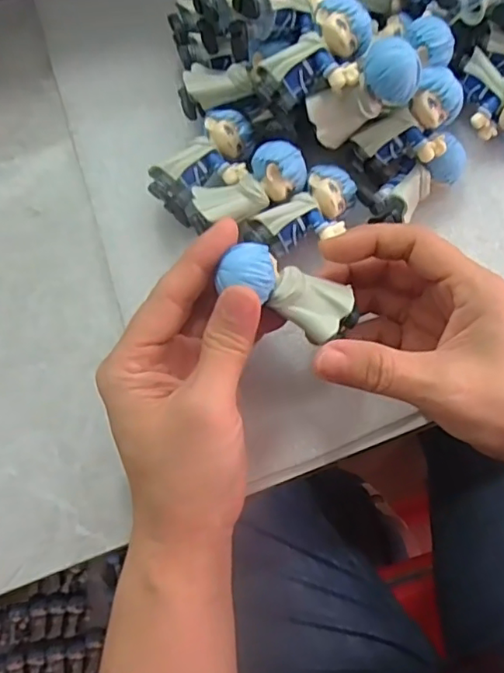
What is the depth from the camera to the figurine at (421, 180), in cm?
30.0
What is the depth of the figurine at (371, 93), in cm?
26.9
